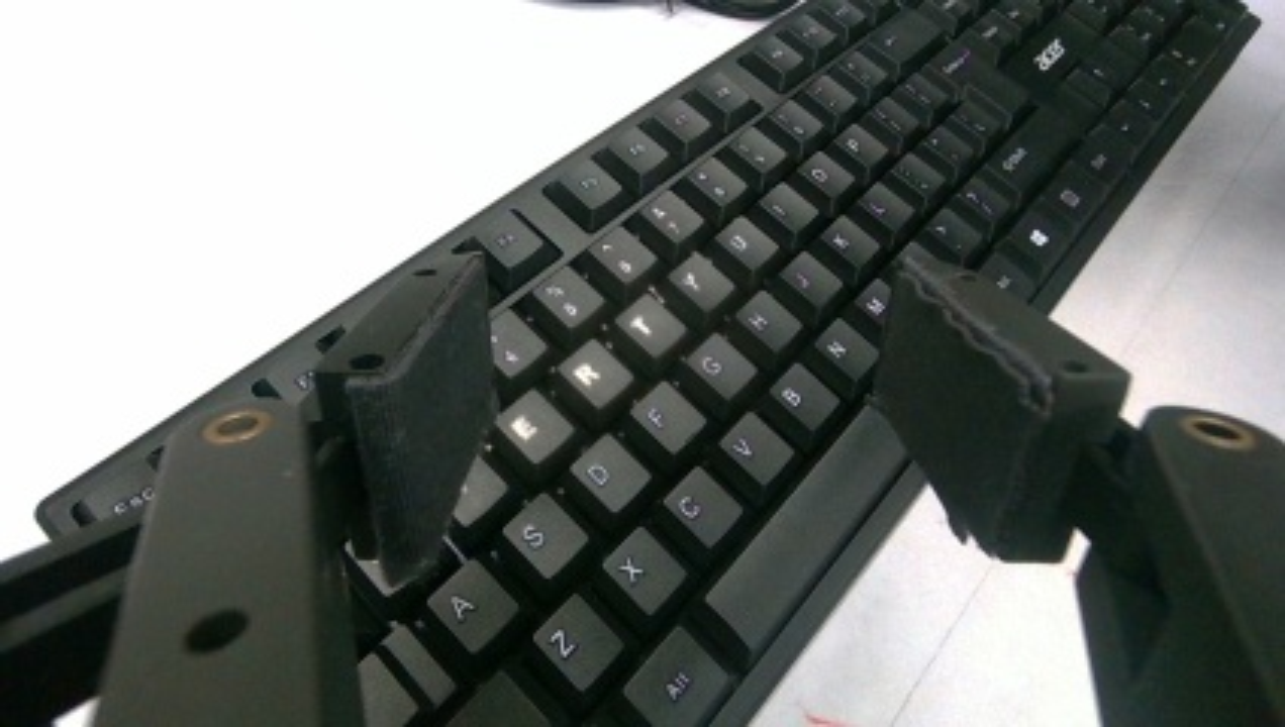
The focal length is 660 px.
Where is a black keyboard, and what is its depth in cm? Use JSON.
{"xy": [947, 128], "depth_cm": 21.0}
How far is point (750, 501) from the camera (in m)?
0.148
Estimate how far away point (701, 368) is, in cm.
15.6
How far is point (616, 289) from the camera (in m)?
0.164
